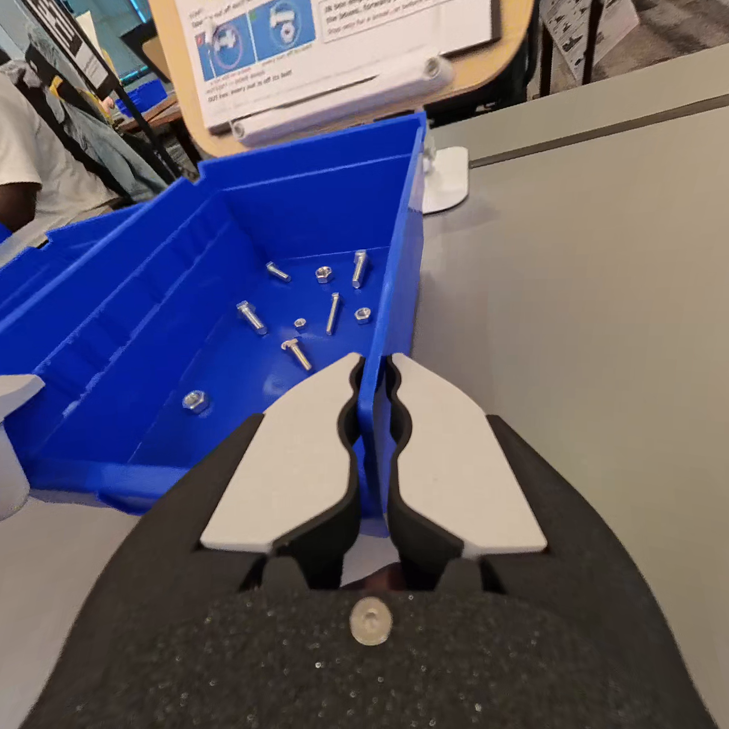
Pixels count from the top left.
[INFO] farther one between pixel [217, 472] and pixel [586, 118]: pixel [586, 118]
[INFO] distance pixel [412, 662] to pixel [247, 180]: 37.1 cm
[INFO] pixel [146, 29] camera distance: 212.1 cm
[INFO] pixel [239, 702] to pixel [586, 118] dist: 60.4 cm
[INFO] camera depth of pixel [247, 180]: 33.1 cm
